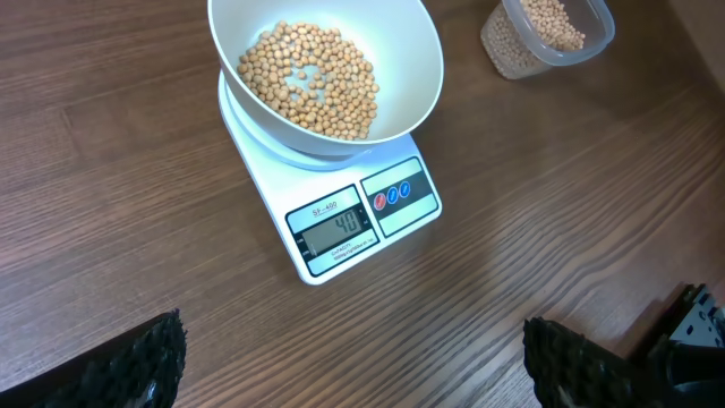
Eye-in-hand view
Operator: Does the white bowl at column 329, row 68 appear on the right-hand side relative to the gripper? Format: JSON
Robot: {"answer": false}
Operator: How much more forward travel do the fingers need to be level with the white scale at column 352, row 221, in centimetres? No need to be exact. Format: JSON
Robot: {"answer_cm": 20}
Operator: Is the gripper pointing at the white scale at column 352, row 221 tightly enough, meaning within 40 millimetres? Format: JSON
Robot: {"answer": false}
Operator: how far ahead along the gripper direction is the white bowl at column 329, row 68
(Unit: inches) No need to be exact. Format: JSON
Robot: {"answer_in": 10}
